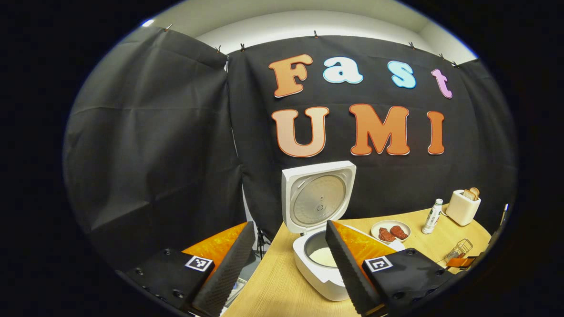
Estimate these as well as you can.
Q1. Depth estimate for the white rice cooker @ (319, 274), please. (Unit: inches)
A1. 9.7in.

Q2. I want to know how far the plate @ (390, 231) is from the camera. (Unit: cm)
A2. 47.0cm.

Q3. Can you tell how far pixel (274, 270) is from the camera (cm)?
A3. 39.5cm.

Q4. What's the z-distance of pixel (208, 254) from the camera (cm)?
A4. 7.8cm.

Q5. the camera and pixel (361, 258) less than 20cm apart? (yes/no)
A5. Yes.

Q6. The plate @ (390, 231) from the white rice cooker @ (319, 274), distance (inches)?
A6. 18.0in.

